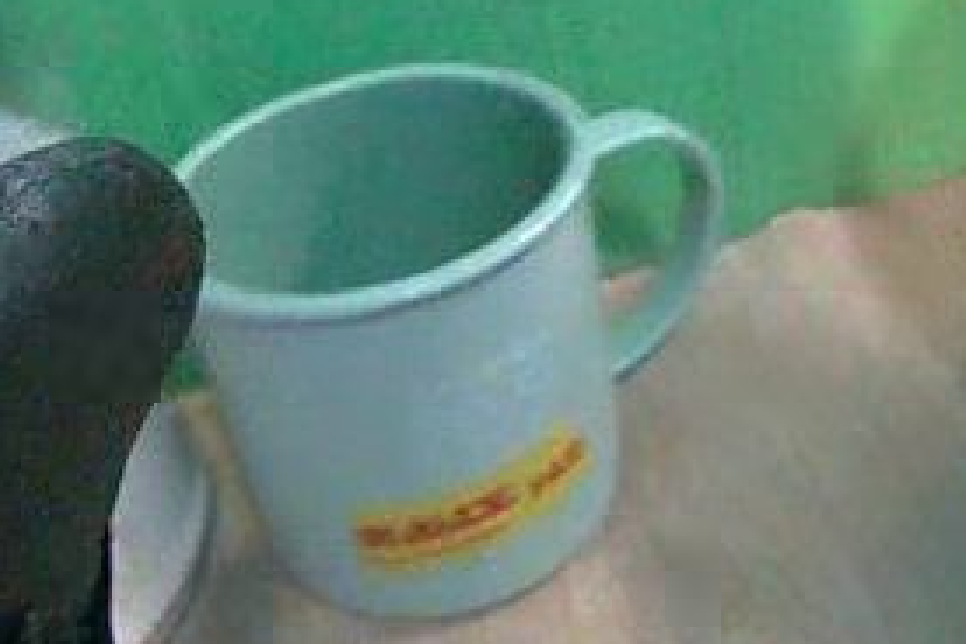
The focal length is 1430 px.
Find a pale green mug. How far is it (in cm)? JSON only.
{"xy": [432, 337], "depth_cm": 24.2}
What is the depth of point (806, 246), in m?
0.362
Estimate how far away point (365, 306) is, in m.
0.236
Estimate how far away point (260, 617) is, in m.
0.285
